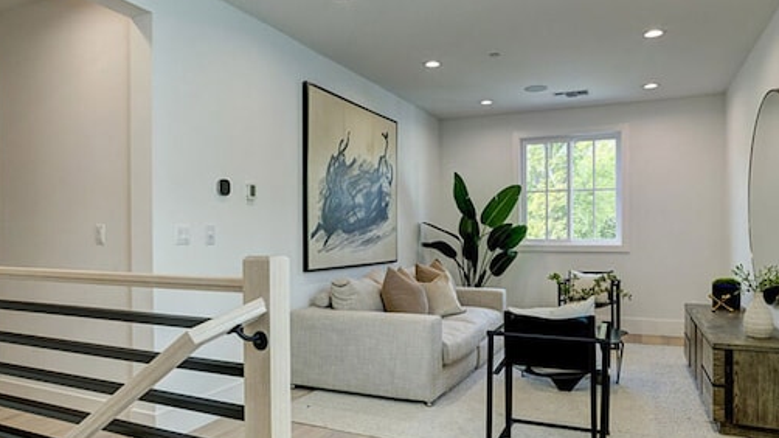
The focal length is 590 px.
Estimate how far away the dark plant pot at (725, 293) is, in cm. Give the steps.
Endpoints: (725, 278), (725, 311)
True span: about 26.2 cm
Span in pixels = 311 - 278 = 33 px
Distance from the camera = focal length * true span / span in pixels = 590 * 26.2 / 33 = 468.4 cm
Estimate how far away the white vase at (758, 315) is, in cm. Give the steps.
Endpoints: (758, 292), (758, 338)
True span: about 27.0 cm
Span in pixels = 338 - 292 = 46 px
Distance from the camera = focal length * true span / span in pixels = 590 * 27.0 / 46 = 346.3 cm
